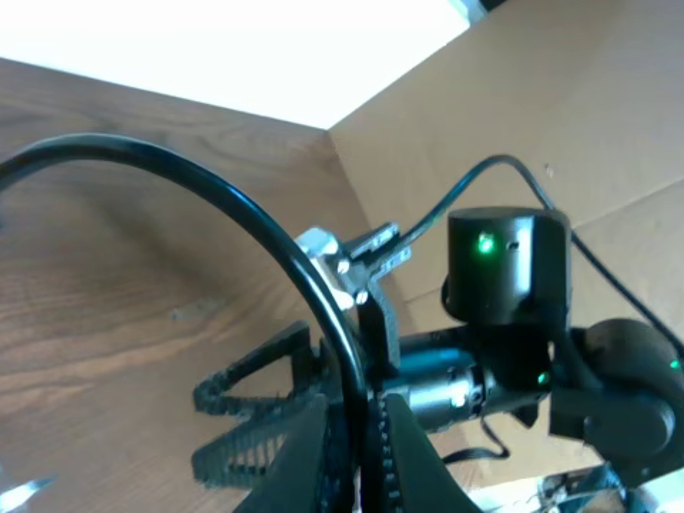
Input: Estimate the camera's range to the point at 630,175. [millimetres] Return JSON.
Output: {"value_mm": 722}
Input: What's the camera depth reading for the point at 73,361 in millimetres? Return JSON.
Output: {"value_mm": 421}
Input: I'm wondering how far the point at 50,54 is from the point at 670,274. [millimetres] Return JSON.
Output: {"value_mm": 899}
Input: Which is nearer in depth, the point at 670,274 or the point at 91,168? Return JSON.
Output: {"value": "point at 91,168"}
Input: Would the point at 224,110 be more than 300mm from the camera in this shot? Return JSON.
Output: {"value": true}
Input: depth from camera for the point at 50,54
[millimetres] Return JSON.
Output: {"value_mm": 511}
